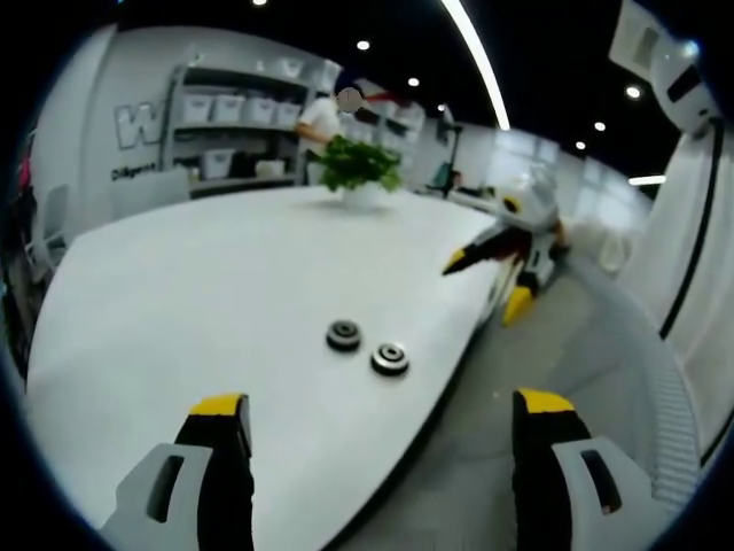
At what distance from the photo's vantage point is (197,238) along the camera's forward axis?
496mm

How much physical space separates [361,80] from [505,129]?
3118 mm

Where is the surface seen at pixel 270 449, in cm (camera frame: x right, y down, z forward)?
(-8.9, 14.0, 15.5)

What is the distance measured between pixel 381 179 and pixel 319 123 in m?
1.252

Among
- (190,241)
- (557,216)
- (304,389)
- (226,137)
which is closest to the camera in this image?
(304,389)

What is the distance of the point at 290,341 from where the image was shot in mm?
278

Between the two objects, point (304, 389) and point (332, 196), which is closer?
point (304, 389)

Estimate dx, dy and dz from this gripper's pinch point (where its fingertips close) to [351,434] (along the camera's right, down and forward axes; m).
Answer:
(-0.025, 0.078, 0.072)

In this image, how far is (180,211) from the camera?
68.1 centimetres

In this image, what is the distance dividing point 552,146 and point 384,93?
3.491 m

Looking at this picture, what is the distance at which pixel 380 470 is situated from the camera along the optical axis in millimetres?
159

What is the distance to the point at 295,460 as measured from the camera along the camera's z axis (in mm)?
153

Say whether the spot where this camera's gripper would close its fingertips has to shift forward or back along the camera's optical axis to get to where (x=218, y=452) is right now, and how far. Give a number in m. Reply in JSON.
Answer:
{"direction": "back", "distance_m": 0.061}

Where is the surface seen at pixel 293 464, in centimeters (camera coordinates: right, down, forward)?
(-6.7, 14.8, 14.9)

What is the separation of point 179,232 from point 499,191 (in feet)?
2.467

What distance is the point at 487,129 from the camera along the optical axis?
4098 mm

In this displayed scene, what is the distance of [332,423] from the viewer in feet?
0.638

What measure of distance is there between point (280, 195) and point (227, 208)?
0.337 metres

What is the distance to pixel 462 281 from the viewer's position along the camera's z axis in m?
0.516

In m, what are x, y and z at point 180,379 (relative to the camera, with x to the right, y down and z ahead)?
(-0.208, 0.103, 0.182)

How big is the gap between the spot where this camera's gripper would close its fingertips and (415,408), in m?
0.133

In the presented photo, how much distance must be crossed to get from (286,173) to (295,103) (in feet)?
2.955

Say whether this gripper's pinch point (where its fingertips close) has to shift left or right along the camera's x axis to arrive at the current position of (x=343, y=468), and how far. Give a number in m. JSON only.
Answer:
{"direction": "left", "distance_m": 0.030}

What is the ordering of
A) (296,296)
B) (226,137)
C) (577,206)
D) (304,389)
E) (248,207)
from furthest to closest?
(577,206), (226,137), (248,207), (296,296), (304,389)

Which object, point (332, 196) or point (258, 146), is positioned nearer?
point (332, 196)

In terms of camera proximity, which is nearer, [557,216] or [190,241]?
[557,216]

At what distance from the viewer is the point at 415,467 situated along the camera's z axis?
0.577 ft
